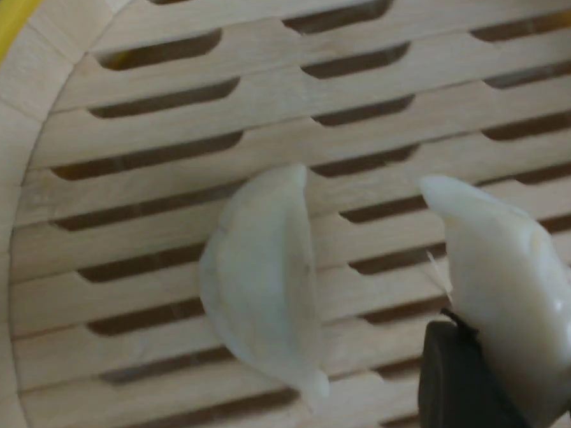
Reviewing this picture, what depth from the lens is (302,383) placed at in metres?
0.151

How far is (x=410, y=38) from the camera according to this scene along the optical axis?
0.554 feet

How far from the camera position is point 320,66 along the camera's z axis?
0.168 metres

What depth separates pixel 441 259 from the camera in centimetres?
16.1

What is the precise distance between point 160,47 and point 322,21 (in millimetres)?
48

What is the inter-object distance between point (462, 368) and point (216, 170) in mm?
92

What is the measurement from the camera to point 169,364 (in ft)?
0.511

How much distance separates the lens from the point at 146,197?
161 millimetres

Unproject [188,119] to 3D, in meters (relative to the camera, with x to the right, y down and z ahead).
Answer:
(-0.028, -0.027, 0.164)

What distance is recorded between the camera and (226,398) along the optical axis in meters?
0.156

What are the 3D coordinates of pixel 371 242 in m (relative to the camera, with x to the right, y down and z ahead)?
(0.024, 0.008, 0.160)

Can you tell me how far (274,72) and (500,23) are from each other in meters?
0.067

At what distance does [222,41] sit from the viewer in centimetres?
16.8

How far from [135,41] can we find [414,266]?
0.101 m
